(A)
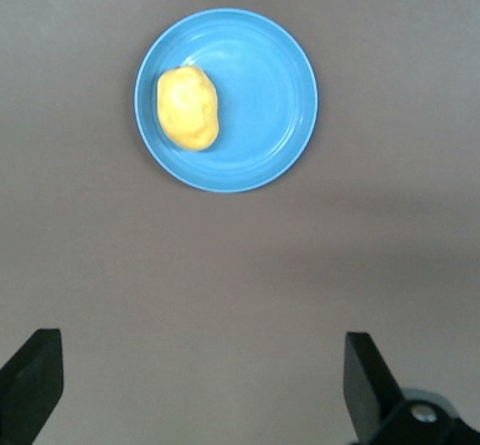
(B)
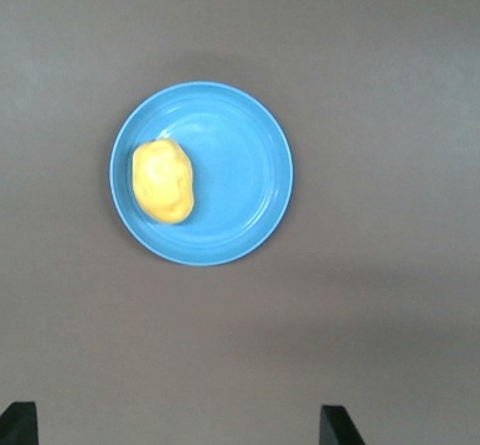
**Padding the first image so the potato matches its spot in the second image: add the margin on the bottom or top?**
top

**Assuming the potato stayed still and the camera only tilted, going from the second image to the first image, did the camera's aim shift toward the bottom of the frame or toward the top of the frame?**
toward the bottom of the frame

